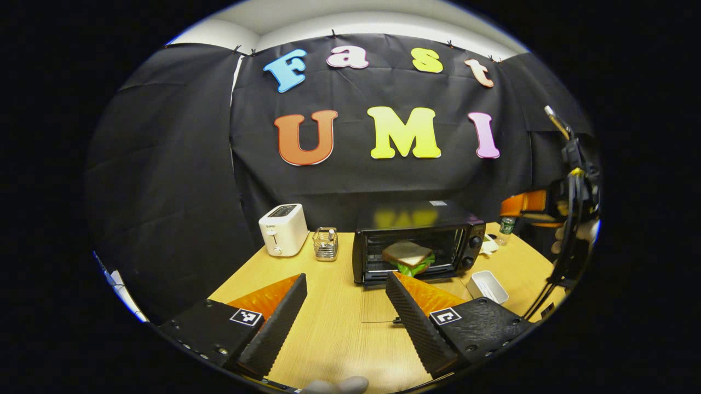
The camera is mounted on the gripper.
For my depth test, please say which of the wooden table at (333, 306) and the white toaster at (283, 229) is the farther object. Format: JSON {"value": "white toaster"}
From the camera, how far is the black electric oven at (419, 241)? (Unit: millimetres) Format: JSON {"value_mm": 488}
Looking at this photo, is the spot at (372, 74) or the spot at (315, 322) farther from where the picture was taken? Format: JSON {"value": "spot at (372, 74)"}
How far is the black electric oven at (419, 241) from the white toaster at (283, 229)? (Unit: millimetres) Format: JSON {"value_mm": 422}
The spot at (423, 95): more than 1600 millimetres from the lens or not? Format: JSON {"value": false}
